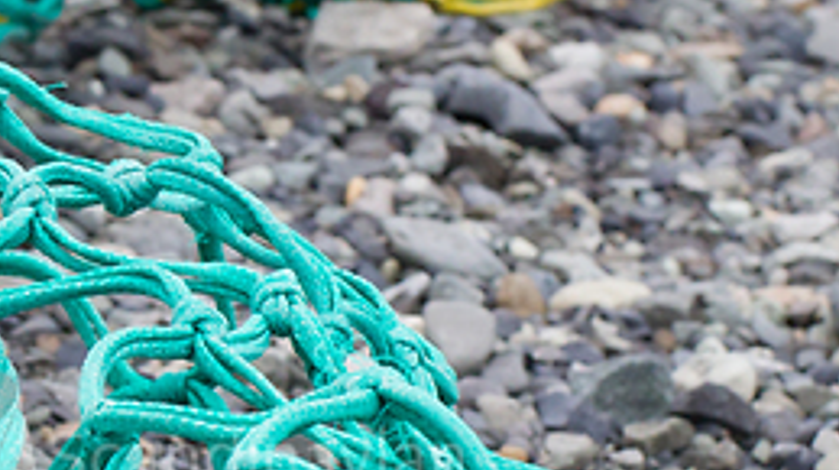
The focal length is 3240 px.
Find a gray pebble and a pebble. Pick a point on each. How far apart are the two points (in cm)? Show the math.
Gray pebble: pixel (503, 108), depth ≈ 116.7 cm
Pebble: pixel (370, 30), depth ≈ 121.5 cm
Offset across the image ≈ 5.5 cm
Depth offset = 121.5 - 116.7 = 4.8 cm
Distance = sqrt(offset across the image^2 + depth offset^2) = sqrt(5.5^2 + 4.8^2) = 7.3 cm
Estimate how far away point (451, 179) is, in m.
1.15
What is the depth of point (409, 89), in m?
1.18
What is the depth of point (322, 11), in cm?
122.9
